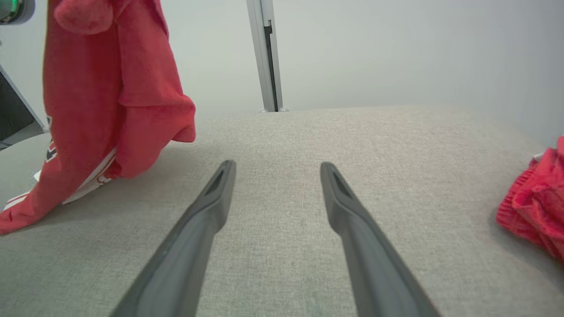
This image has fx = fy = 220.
Q: Relative to the camera, is pixel (91,57) farther off than pixel (94,215)?
A: No.
Q: Which of these two is further from the camera: the garment seen at (109,93), pixel (266,182)?
A: Pixel (266,182).
Q: Need the farther of pixel (236,144) and pixel (197,36) from the camera.
A: Pixel (197,36).
